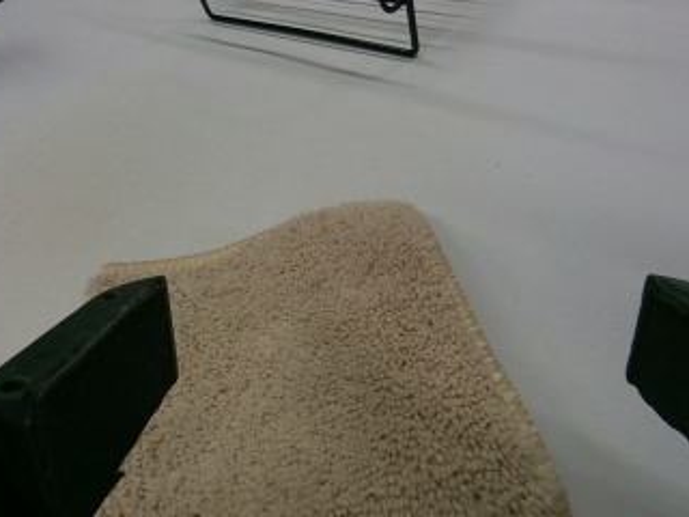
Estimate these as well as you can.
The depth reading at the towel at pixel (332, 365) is 14.3 cm.
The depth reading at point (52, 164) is 28.8 cm.
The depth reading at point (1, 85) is 38.9 cm.
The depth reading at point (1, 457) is 5.8 cm.
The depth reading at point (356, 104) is 25.3 cm.
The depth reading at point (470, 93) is 23.6 cm.
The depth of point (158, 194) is 24.3 cm.
